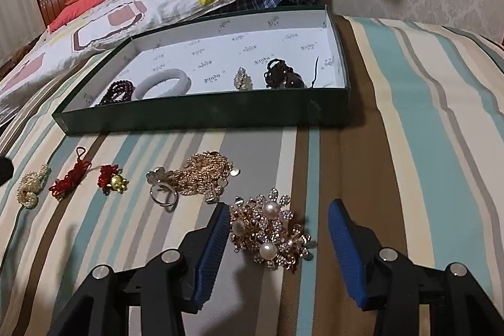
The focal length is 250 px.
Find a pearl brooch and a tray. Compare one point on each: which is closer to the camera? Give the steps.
Pearl brooch: pixel (271, 236), depth ≈ 12.1 cm
Tray: pixel (212, 117), depth ≈ 18.8 cm
Compare the depths: 12.1 < 18.8
Answer: pearl brooch
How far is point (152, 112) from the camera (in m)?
0.19
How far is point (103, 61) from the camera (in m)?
0.29
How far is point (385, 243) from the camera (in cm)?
11.9
